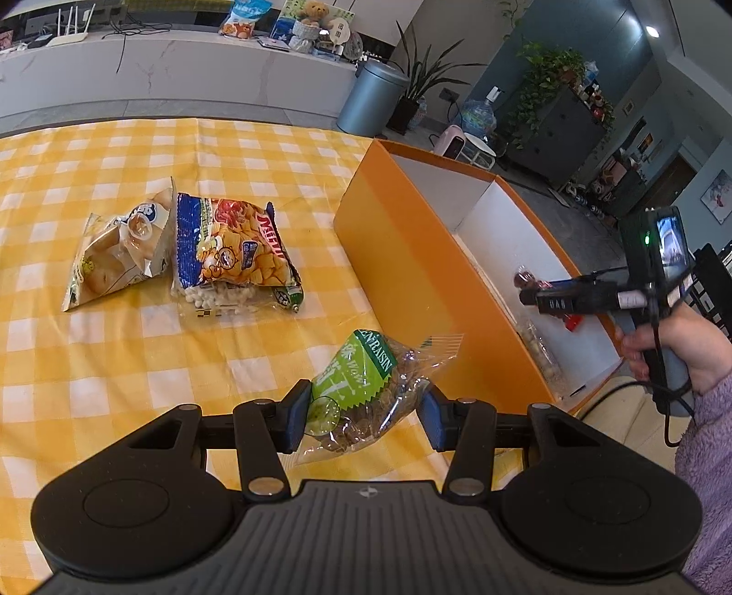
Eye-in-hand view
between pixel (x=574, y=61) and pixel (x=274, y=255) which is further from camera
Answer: Pixel (x=574, y=61).
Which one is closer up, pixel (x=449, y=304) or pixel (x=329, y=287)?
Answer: Pixel (x=449, y=304).
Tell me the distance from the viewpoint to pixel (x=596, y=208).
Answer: 3801 mm.
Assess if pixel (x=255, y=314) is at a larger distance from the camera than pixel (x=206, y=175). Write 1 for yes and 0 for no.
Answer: 0
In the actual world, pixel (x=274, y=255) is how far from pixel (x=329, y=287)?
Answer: 86 mm.
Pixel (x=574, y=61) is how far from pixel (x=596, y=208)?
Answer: 2580 mm.
